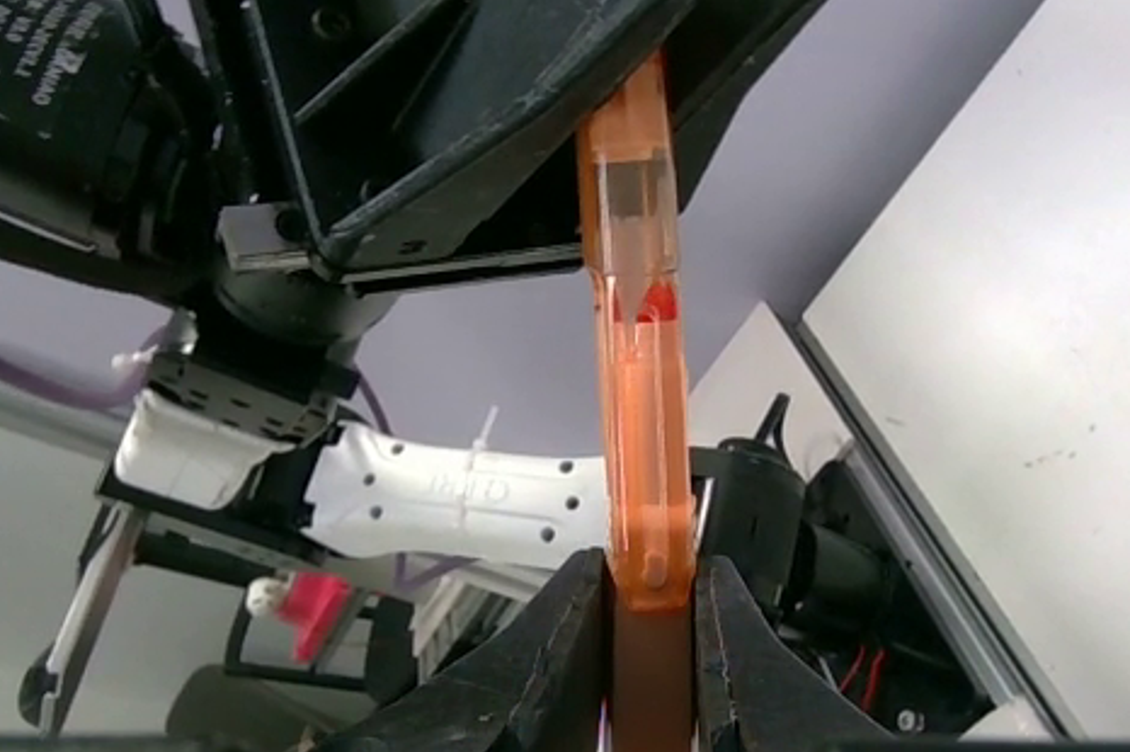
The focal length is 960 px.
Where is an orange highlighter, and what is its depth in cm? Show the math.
Pixel: (626, 139)
Edges: (605, 446), (687, 442)
Span in pixels = √((687 - 605)² + (446 - 442)²) = 82 px
Physical span ≈ 1.1 cm
Distance = focal length × physical span / span in pixels = 960 × 1.1 / 82 = 12.9 cm
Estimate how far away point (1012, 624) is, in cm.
44.5
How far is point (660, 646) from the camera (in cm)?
13.3
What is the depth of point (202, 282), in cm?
25.6
